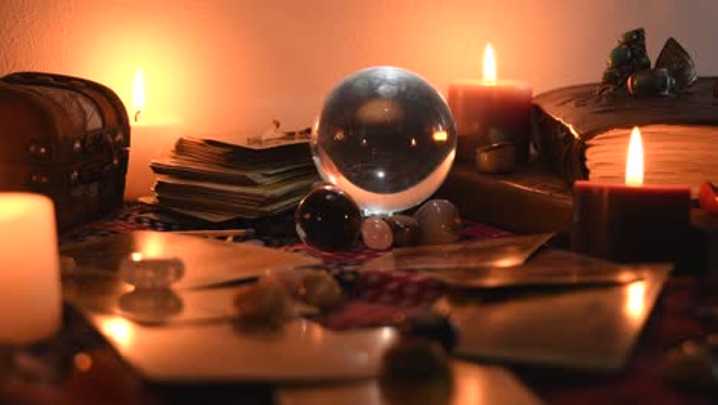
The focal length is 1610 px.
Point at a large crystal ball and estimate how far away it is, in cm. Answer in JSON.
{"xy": [384, 138], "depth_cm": 100.7}
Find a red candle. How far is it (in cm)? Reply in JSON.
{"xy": [631, 215], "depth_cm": 90.0}
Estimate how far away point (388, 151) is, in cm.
100.9
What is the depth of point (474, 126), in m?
1.125
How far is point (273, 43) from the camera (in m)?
1.198
